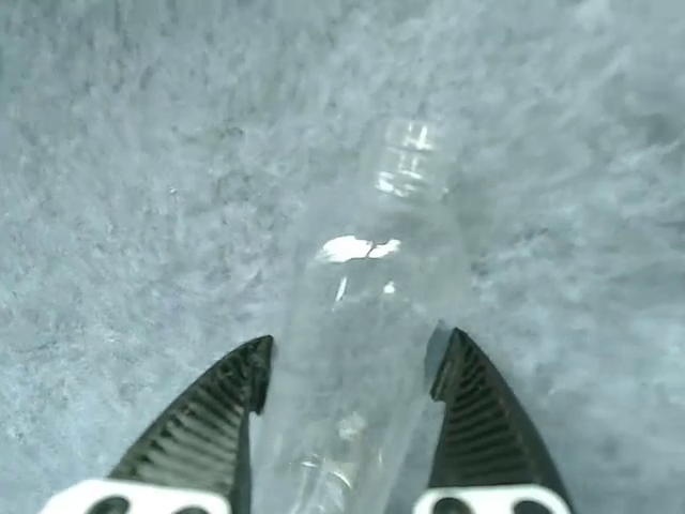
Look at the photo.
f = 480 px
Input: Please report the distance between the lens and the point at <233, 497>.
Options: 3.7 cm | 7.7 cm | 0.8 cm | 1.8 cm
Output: 7.7 cm
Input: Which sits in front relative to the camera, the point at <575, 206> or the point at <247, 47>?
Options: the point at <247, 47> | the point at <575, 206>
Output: the point at <575, 206>
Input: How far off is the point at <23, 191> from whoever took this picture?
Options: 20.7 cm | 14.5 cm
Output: 20.7 cm
